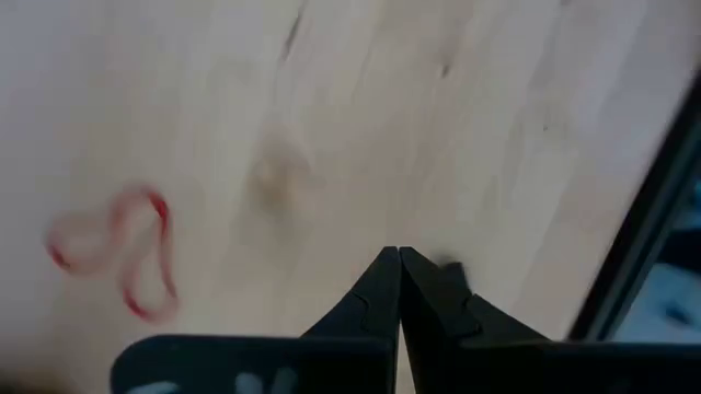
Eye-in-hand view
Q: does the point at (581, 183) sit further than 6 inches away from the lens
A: Yes
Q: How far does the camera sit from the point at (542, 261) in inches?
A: 8.9
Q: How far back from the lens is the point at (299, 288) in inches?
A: 8.8
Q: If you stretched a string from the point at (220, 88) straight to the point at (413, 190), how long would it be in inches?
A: 5.0
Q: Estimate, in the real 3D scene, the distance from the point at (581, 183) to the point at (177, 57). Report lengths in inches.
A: 9.8
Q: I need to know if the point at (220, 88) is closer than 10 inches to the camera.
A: Yes
